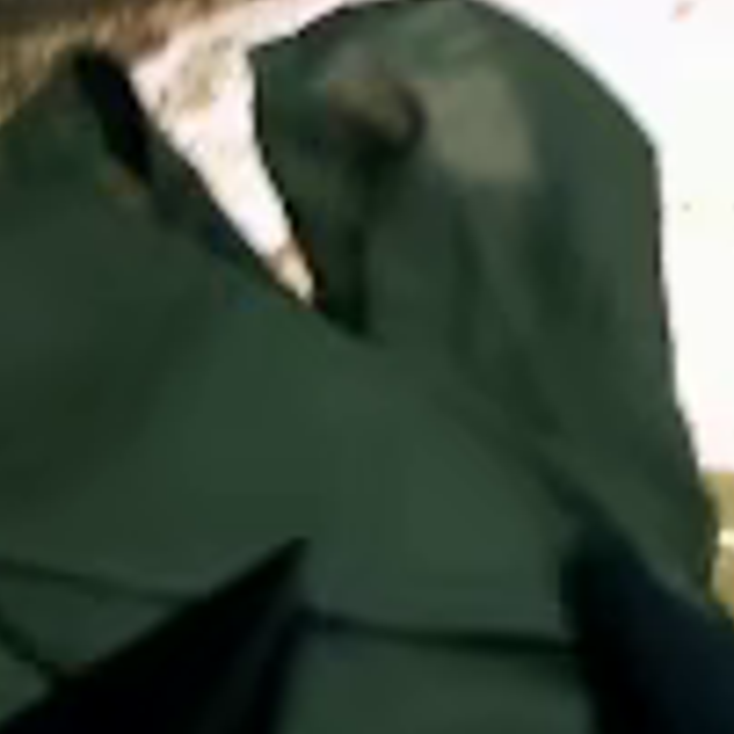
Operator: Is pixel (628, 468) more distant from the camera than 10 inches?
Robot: Yep.
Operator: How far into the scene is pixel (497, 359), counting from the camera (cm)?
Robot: 47.7 centimetres or so.
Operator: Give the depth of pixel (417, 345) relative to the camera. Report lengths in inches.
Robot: It's roughly 19.0 inches from the lens.
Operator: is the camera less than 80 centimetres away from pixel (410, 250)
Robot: Yep.
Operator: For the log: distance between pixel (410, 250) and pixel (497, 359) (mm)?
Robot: That's roughly 39 millimetres.
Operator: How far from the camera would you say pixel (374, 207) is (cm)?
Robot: The depth is 48.8 centimetres.
